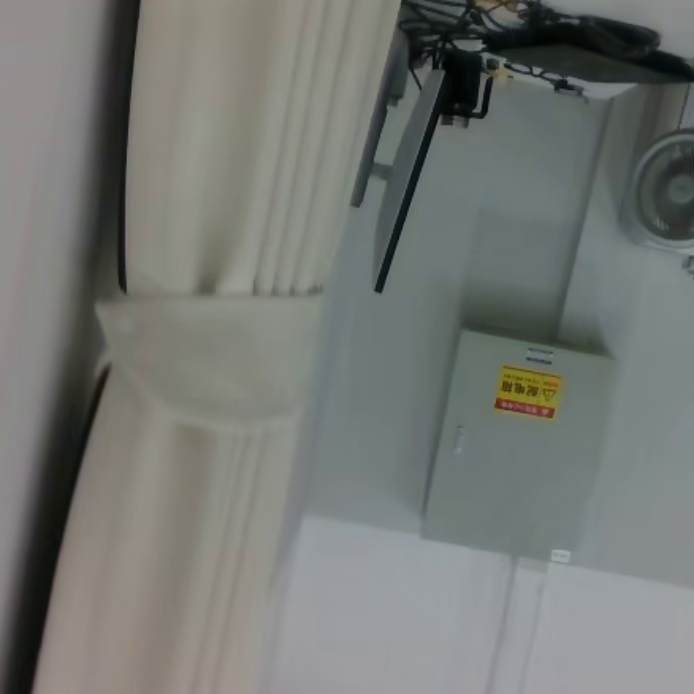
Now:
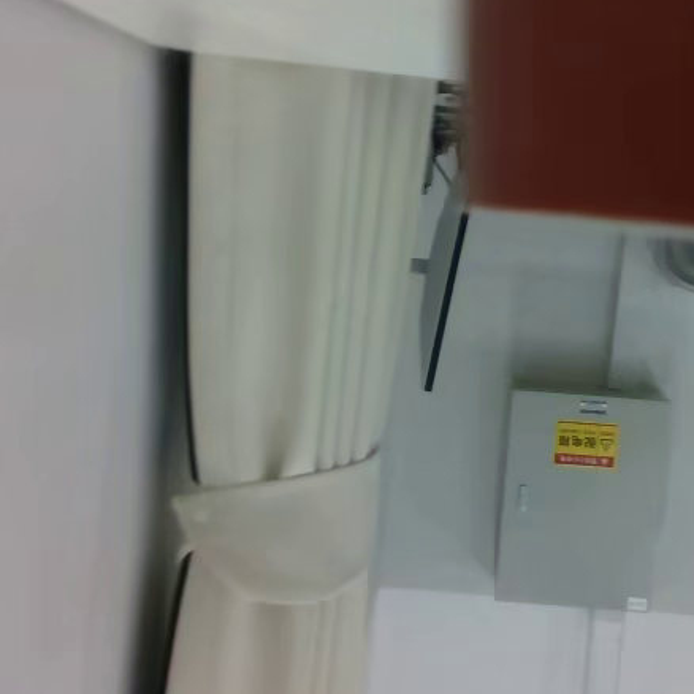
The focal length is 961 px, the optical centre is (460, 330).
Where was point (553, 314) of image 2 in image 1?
[510, 260]
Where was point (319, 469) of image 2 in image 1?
[256, 293]
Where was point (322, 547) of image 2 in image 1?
[251, 375]
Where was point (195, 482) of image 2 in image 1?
[122, 290]
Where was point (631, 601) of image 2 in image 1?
[555, 552]
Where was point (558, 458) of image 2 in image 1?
[499, 403]
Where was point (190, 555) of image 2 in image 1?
[110, 366]
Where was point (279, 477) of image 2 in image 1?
[212, 293]
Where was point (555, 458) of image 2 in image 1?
[496, 403]
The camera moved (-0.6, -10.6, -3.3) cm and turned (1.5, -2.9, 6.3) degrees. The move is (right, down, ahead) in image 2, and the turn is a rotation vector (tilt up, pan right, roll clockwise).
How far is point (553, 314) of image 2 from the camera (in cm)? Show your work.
Same point in image 1: (510, 260)
Lens distortion: small
Without the rotation = (510, 260) rotated by (-1.5, 2.9, -6.3) degrees = (552, 277)
Shift in y = 277 − 314 = -37 px
Pixels from centre = 277 − 330 = -53 px
Depth = (focal length × move down − pixels from centre × move ahead) ÷ shift = (961 × (-10.6) − (-53) × (-3.3)) ÷ (-37) = (-10186.6 − 174.9) ÷ (-37) = -10361.5 ÷ (-37) = 280.0 cm
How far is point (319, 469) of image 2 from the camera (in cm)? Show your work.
Same point in image 1: (256, 293)
Lens distortion: small
Without the rotation = (256, 293) rotated by (-1.5, 2.9, -6.3) degrees = (305, 338)
Shift in y = 338 − 469 = -131 px
Pixels from centre = 338 − 330 = 8 px
Depth = (focal length × move down − pixels from centre × move ahead) ÷ shift = (961 × (-10.6) − 8 × (-3.3)) ÷ (-131) = (-10186.6 − (-26.4)) ÷ (-131) = -10160.2 ÷ (-131) = 77.6 cm
